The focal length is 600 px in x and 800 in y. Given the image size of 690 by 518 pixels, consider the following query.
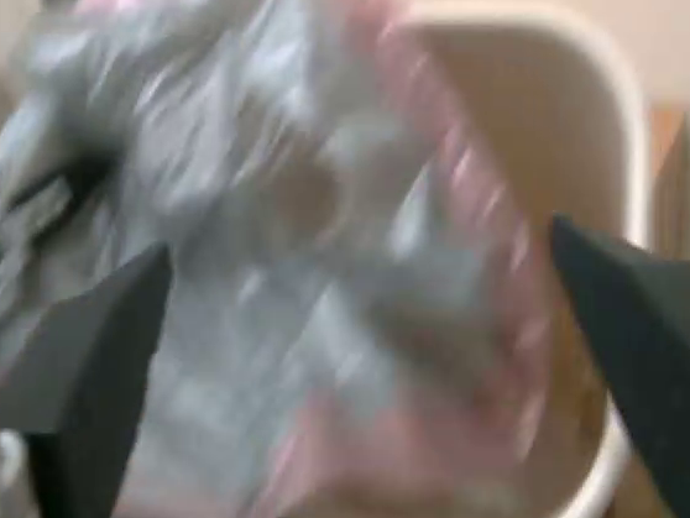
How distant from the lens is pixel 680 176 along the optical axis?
61.9cm

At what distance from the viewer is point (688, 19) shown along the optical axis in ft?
1.99

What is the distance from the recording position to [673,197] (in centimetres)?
59.1

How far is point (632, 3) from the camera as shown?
2.065 feet

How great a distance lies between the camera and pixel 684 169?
63.6 cm
